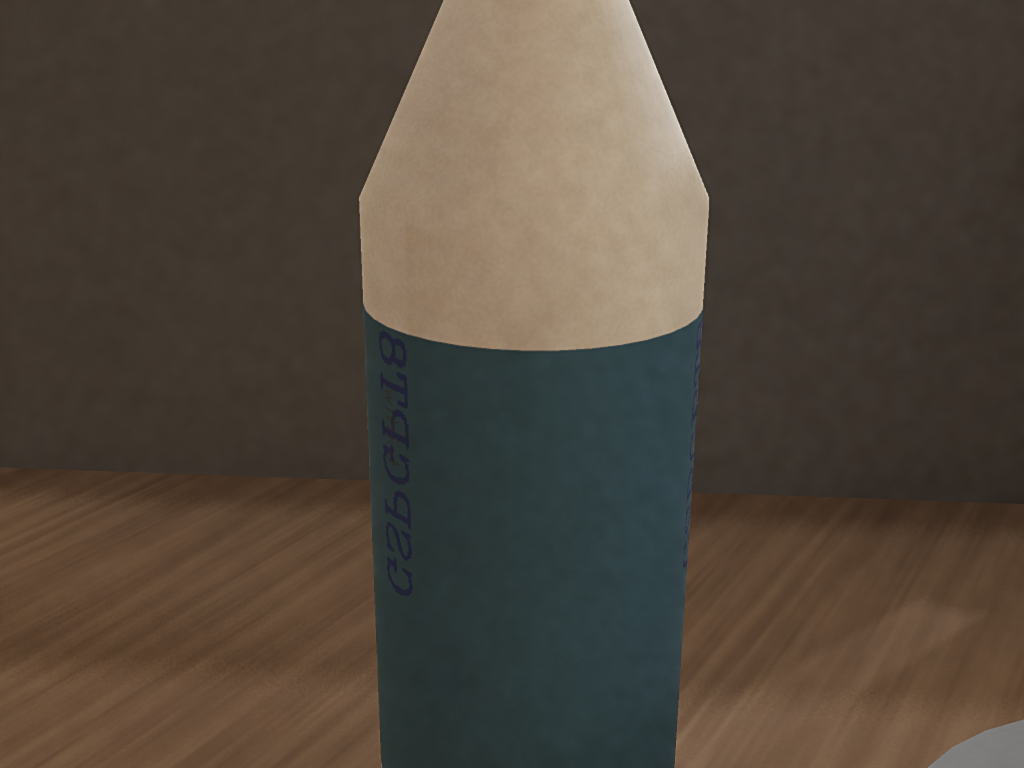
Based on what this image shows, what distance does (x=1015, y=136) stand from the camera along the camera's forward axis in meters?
0.352

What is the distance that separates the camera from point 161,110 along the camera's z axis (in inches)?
14.51

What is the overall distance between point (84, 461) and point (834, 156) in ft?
0.891

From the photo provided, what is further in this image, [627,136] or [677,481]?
[677,481]

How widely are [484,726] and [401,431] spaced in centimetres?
5.6

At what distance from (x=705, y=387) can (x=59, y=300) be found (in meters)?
0.217

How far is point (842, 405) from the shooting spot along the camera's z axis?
385mm

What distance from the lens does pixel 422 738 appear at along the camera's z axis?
0.218m

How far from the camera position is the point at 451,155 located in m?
0.182

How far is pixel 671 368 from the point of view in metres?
0.196

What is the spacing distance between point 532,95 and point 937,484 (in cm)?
26.5

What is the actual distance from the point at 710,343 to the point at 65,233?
8.40 inches

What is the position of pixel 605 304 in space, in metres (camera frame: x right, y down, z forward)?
(0.015, -0.012, 0.184)

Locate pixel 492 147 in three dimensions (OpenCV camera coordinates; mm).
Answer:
(-3, -36, 180)

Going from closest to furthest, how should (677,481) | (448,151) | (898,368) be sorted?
1. (448,151)
2. (677,481)
3. (898,368)

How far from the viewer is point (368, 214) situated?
19.5cm

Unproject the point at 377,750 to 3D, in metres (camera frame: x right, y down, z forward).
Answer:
(-0.031, 0.084, 0.268)

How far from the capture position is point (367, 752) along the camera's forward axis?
0.268 meters

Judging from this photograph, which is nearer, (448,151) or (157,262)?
(448,151)

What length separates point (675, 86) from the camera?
1.163 ft

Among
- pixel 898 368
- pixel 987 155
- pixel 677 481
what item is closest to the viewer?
pixel 677 481

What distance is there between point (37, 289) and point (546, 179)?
0.882 ft
